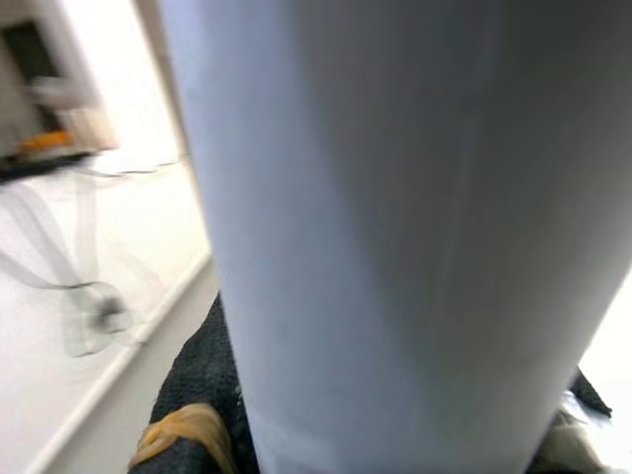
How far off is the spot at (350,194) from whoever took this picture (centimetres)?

The depth is 4.6 centimetres.

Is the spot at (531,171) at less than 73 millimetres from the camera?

yes

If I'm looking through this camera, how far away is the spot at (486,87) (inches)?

1.6 inches from the camera.

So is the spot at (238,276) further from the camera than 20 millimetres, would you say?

yes

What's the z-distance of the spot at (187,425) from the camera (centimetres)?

Somewhere near 6.1 centimetres.

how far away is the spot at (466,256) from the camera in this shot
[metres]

It's roughly 0.047 metres from the lens.

